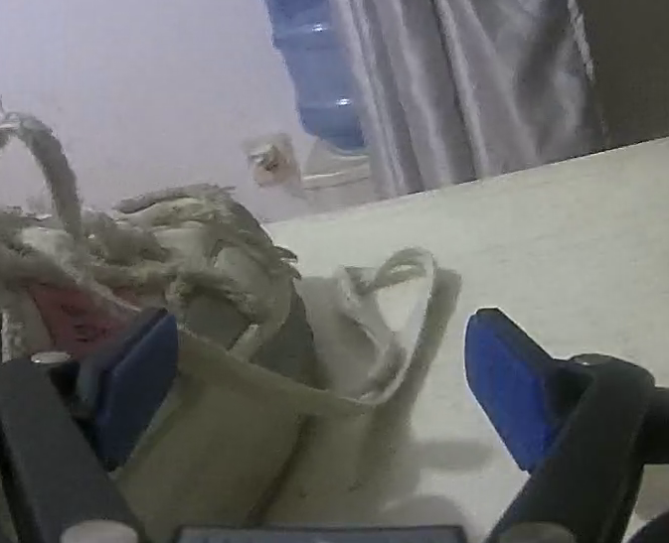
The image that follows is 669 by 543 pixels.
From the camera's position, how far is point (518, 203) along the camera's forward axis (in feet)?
1.074

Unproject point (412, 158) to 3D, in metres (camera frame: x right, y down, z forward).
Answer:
(0.106, -0.153, 0.999)

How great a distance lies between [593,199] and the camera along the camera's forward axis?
0.307 metres

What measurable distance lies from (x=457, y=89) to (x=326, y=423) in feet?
2.407

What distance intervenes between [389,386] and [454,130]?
2.413 ft

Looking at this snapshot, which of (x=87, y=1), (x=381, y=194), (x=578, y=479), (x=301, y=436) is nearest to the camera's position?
(x=578, y=479)

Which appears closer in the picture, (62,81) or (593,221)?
(593,221)

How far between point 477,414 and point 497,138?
0.709 m

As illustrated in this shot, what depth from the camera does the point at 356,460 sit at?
20.9 centimetres

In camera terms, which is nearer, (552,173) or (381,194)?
(552,173)

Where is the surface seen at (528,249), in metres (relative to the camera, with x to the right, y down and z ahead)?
(0.077, -0.008, 0.289)

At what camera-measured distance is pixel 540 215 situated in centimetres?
31.1

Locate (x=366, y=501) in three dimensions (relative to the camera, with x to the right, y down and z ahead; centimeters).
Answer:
(0.9, 6.2, 19.3)

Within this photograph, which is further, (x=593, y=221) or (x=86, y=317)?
(x=593, y=221)

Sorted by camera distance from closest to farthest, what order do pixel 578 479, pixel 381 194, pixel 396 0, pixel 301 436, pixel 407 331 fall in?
pixel 578 479 < pixel 301 436 < pixel 407 331 < pixel 396 0 < pixel 381 194

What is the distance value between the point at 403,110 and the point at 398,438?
780mm

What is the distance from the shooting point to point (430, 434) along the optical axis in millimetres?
210

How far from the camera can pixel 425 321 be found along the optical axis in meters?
0.267

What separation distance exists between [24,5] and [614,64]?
3.598 feet

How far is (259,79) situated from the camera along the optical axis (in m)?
1.308

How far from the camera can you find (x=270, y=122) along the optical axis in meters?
1.349

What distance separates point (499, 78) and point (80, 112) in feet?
3.232

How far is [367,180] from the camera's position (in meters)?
1.126
